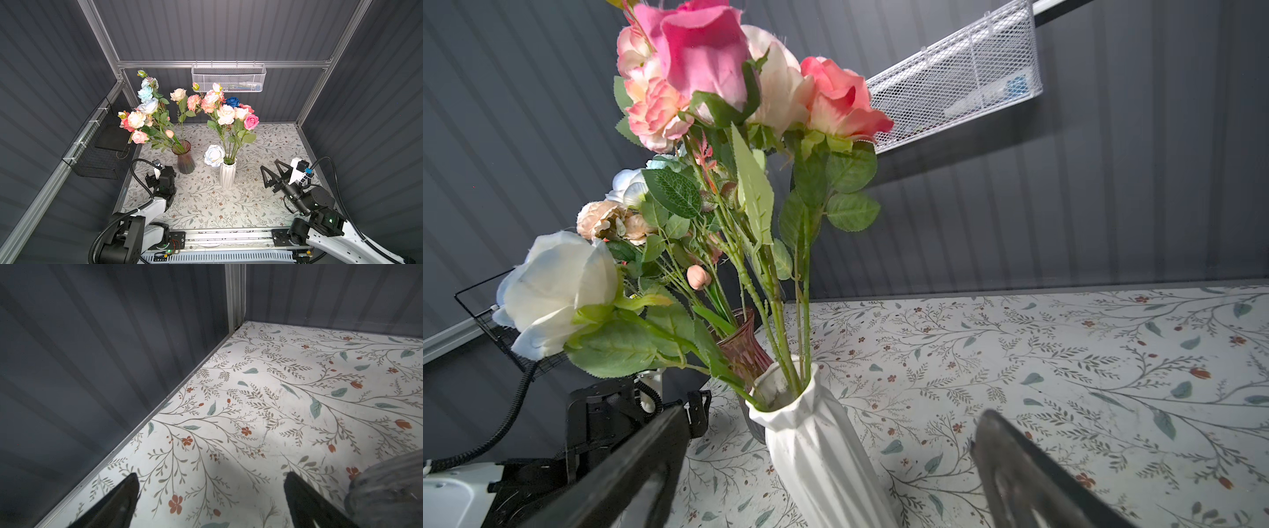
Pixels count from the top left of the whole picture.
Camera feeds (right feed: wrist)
Does the pale blue-white rose at pixel (560, 293) appear on the left or right relative to the tool tip? Format: JSON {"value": "left"}
What planar move lines the claw up with the white ribbed vase at pixel (820, 456), no forward motion? Report lengths in centimetres. Format: JSON Use signs: + is left and up. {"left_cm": 0.6, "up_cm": -16.4}
Is the pale blue-white rose at pixel (560, 293) beyond where the jaws end up after a 21 cm advance along their pointing direction? Format: JSON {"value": false}
how far do the fingers have to go forward to get to the white ribbed vase at pixel (820, 456)
Report lengths in centimetres. Format: JSON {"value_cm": 8.9}
